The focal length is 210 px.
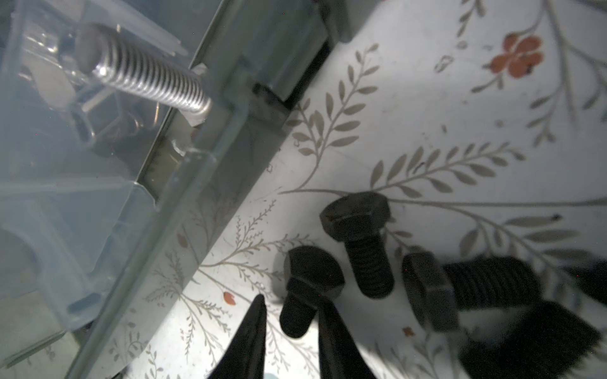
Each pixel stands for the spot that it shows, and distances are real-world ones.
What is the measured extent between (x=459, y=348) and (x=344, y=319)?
4.2cm

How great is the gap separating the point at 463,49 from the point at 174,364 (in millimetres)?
205

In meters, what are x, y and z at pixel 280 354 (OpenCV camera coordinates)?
(-0.006, 0.078, 0.105)

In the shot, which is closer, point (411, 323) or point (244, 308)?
point (411, 323)

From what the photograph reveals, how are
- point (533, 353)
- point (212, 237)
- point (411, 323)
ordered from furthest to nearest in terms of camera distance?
point (212, 237) → point (411, 323) → point (533, 353)

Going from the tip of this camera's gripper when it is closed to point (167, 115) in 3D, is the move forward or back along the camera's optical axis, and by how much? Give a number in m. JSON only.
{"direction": "forward", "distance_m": 0.020}

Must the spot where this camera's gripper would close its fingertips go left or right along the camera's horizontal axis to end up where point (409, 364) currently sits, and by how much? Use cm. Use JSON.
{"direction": "right", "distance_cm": 4.8}

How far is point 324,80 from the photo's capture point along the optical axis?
0.291 ft

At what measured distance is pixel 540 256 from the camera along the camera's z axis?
0.229ft

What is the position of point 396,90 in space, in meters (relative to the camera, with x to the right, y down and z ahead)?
(0.039, -0.033, 0.080)

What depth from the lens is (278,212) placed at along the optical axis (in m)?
0.100

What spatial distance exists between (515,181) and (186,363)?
0.592ft

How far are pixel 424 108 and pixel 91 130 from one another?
13.6cm

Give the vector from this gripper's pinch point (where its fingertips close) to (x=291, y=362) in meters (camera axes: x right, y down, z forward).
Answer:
(0.000, 0.030, 0.009)

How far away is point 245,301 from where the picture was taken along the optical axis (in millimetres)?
110

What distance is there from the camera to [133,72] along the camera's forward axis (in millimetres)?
66

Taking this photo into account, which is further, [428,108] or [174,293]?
[174,293]

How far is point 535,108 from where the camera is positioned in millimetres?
67

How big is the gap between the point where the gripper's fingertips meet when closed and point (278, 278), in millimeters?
13

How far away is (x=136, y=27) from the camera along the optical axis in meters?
0.079

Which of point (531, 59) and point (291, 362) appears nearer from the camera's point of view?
point (531, 59)

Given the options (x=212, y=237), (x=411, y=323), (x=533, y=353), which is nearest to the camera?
(x=533, y=353)

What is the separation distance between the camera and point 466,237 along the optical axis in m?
0.076

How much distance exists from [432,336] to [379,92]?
91 millimetres

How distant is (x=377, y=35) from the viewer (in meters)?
0.081

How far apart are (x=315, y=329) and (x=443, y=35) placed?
0.121 metres

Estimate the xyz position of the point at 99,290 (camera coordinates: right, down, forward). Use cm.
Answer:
(-6.5, 3.3, 7.2)
